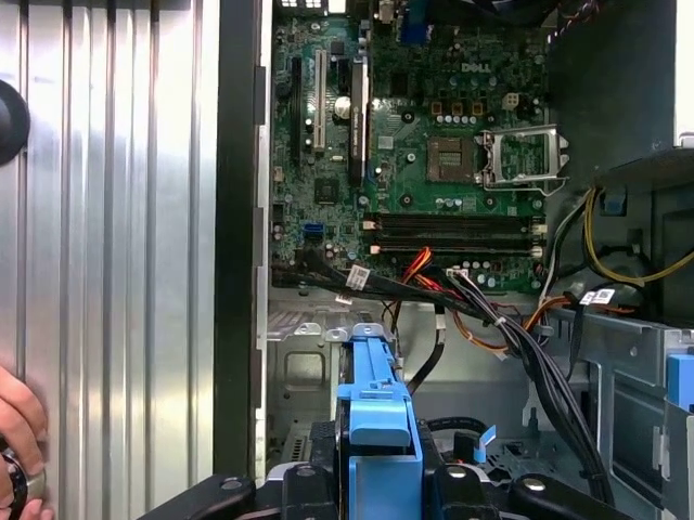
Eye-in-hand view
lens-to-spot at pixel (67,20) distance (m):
0.394
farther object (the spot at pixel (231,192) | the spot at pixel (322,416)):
spot at pixel (322,416)
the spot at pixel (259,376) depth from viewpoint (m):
0.229
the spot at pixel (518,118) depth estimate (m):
0.383
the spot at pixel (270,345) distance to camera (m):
0.394
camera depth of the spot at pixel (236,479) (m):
0.107
